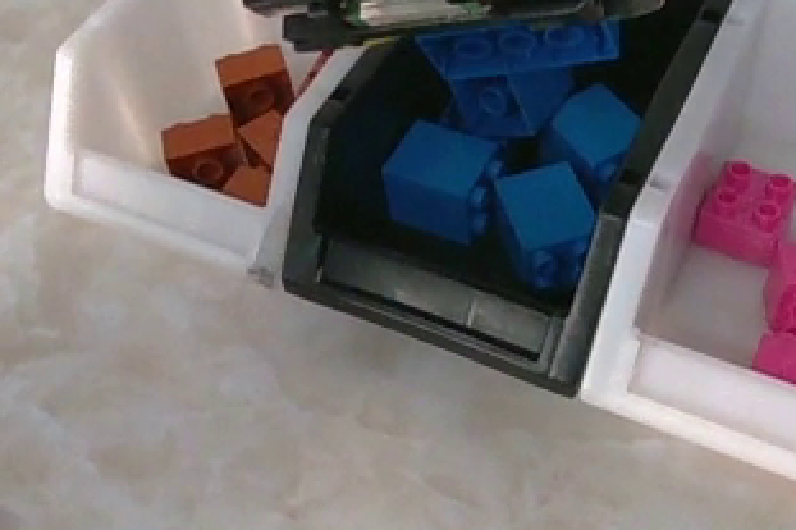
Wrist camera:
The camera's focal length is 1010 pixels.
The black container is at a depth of 361 millimetres.
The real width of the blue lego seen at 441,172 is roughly 45 millimetres.
